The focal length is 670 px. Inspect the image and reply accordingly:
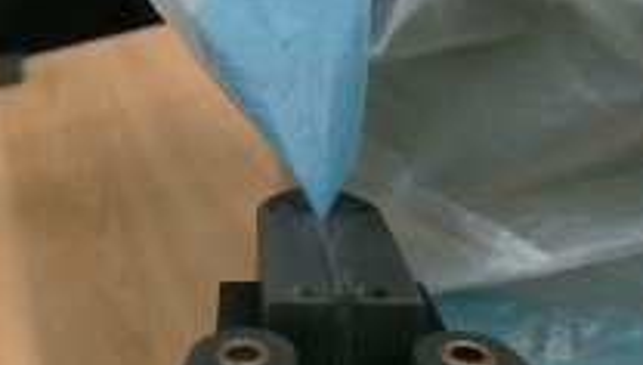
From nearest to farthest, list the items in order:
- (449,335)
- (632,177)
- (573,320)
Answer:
1. (449,335)
2. (632,177)
3. (573,320)

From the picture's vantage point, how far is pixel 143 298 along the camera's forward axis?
0.966 ft

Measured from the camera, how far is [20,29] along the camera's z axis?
114.2 centimetres

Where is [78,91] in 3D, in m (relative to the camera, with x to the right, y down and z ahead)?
(-0.164, -0.062, 0.442)

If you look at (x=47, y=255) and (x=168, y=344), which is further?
(x=47, y=255)

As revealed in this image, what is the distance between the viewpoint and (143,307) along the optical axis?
0.291m

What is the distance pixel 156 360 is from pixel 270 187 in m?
0.121

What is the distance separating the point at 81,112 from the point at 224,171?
0.392 ft

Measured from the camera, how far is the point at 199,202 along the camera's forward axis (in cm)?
34.8

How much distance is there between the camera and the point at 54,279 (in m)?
0.304

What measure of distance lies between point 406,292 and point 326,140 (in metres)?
0.030

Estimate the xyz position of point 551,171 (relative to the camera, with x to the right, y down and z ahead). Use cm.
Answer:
(3.3, -0.1, 10.2)

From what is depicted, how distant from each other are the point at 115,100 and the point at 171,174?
9.6 cm

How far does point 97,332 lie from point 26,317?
36mm

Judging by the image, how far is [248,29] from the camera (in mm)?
105

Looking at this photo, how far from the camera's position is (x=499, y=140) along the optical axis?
100 mm

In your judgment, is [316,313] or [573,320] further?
[573,320]

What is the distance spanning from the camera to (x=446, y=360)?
71 mm

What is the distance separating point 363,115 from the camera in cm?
10.1

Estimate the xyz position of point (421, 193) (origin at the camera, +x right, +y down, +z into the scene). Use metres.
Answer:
(0.016, 0.002, 0.113)

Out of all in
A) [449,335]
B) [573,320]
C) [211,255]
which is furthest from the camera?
[211,255]

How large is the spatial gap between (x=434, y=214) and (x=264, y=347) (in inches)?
2.00

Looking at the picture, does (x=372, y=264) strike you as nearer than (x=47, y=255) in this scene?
Yes
